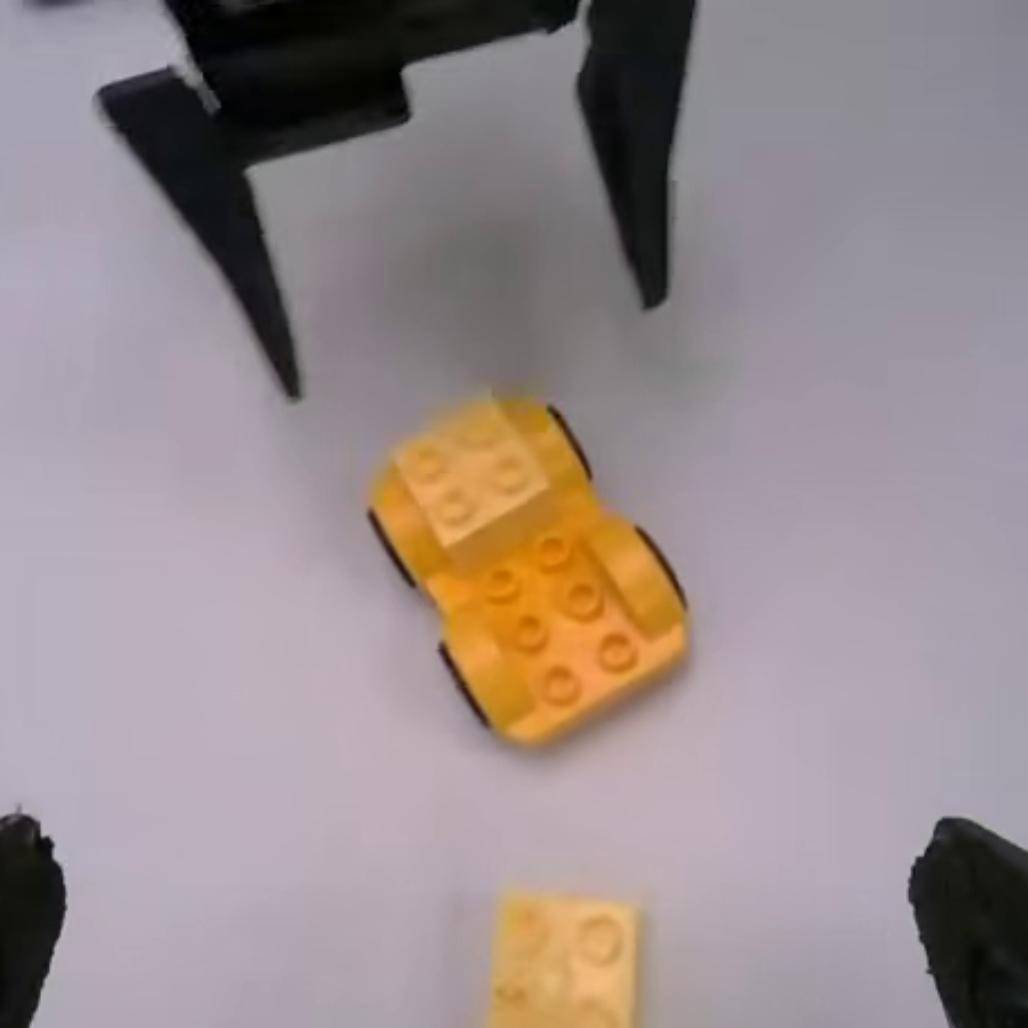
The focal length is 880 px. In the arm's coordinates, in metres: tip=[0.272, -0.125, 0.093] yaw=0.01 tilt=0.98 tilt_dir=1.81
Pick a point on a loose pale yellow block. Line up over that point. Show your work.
Loose pale yellow block: pixel (562, 993)
Where the gripper would land: (662, 946)
Error right in the image ≈ -0.020 m
Error up in the image ≈ -0.010 m
Image right, in the arm's axes = (cos(yaw), sin(yaw)) = (cos(0.01), sin(0.01)) = (1.000, 0.010)
Image up, in the arm's axes = (-sin(yaw), cos(yaw)) = (-0.010, 1.000)
Move = error right × image right + error up × image up = -0.020 × (1.000, 0.010) + (-0.010) × (-0.010, 1.000) = (-0.020, -0.010) m
Target = tip + move = (0.272, -0.125) + (-0.020, -0.010) = (0.252, -0.135) m
Distance to move = √((-0.020)² + (-0.010)²) = 0.022 m
Already lined up (within 0.02 m)? 0.022 ≥ 0.02, so no
